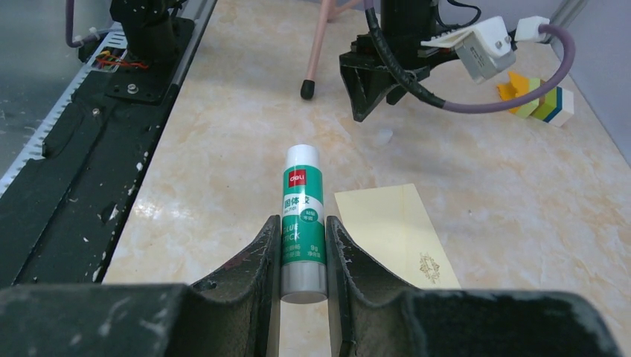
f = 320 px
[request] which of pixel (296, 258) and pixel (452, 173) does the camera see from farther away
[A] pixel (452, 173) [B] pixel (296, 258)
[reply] [A] pixel (452, 173)
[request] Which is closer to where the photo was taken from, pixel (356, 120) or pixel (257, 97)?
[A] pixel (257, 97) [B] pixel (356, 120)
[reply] [B] pixel (356, 120)
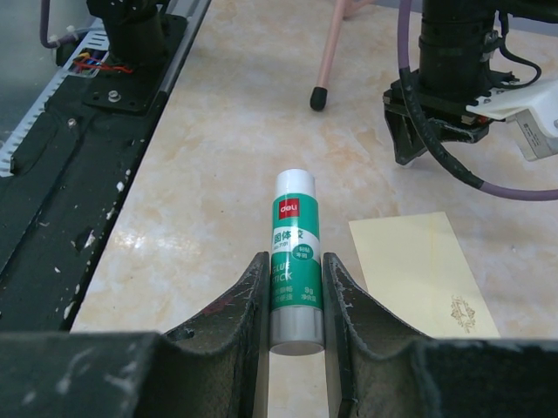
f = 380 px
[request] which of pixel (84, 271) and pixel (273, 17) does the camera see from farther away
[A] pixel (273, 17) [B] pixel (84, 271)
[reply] [A] pixel (273, 17)
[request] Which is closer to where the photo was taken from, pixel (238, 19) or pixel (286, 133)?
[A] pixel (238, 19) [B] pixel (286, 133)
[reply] [B] pixel (286, 133)
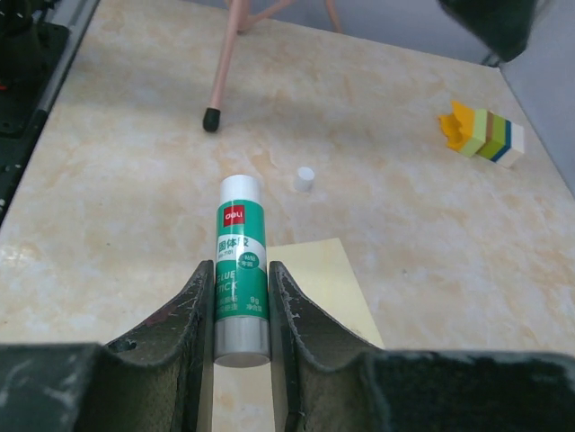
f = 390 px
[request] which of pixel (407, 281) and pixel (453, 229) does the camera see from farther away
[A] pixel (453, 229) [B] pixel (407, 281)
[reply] [A] pixel (453, 229)
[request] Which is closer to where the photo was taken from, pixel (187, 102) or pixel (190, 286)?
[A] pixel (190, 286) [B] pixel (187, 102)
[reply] [A] pixel (190, 286)
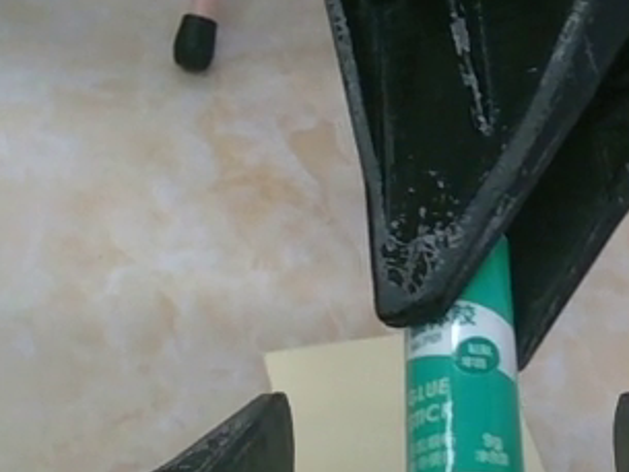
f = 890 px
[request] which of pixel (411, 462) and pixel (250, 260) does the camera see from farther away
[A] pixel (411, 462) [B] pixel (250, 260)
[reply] [B] pixel (250, 260)
